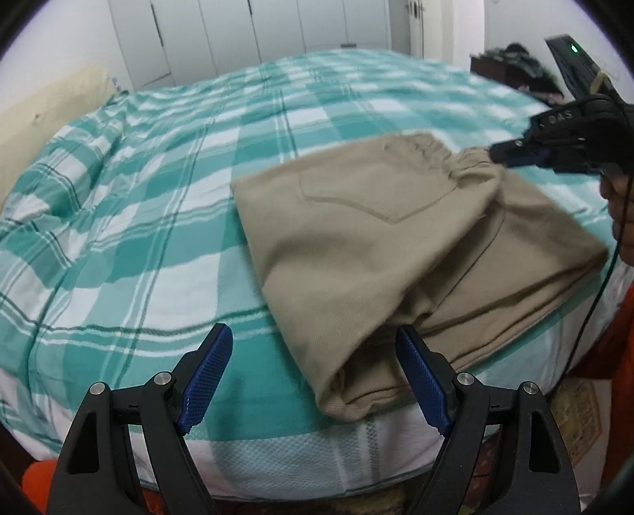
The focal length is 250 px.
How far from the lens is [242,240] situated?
0.762 feet

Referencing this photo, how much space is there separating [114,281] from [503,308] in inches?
14.49

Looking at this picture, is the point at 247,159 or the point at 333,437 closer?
the point at 333,437

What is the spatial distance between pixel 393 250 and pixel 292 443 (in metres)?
0.12

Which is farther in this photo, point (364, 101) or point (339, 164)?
point (364, 101)

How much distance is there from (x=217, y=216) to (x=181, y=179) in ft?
0.50

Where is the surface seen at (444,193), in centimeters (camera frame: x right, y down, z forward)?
(10.0, -5.1, 17.3)

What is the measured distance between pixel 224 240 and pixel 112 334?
0.487 feet

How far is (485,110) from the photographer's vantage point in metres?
0.43

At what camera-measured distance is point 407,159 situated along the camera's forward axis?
0.23m

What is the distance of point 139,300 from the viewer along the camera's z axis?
0.20 m

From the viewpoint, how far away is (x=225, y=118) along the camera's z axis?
1.628 ft

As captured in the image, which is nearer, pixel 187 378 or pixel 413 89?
pixel 187 378

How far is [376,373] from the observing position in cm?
11.7

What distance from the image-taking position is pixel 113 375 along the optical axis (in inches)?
5.05

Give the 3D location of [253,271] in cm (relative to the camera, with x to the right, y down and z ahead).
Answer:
(-5.3, 1.1, 20.3)

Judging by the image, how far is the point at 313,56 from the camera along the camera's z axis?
1.07 metres

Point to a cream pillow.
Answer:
(32, 126)
